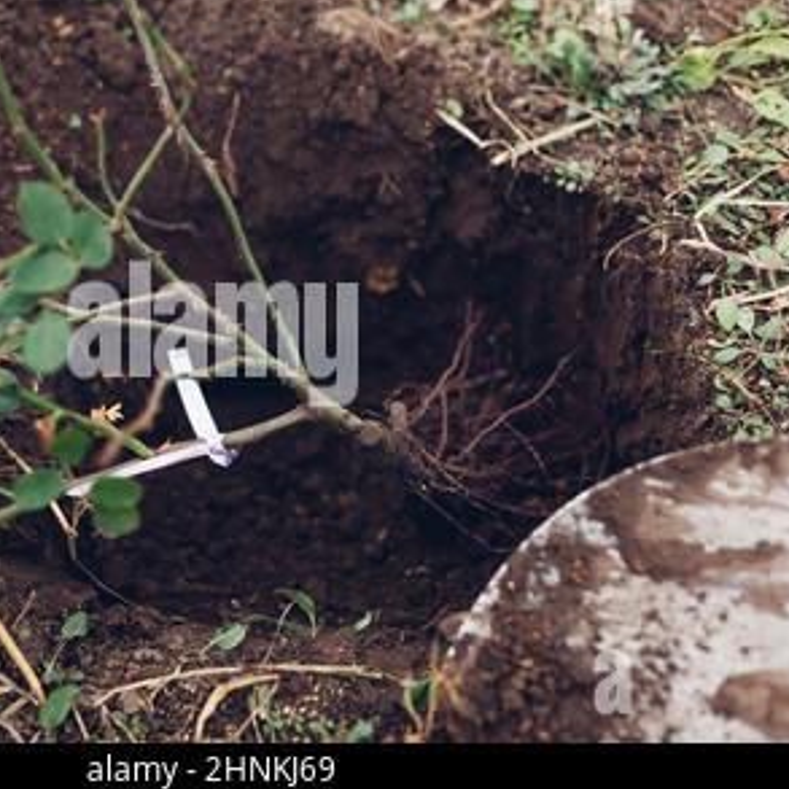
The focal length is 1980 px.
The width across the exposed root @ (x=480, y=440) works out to 9.9 cm.
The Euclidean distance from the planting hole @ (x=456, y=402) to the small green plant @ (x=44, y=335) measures 43.7 cm.
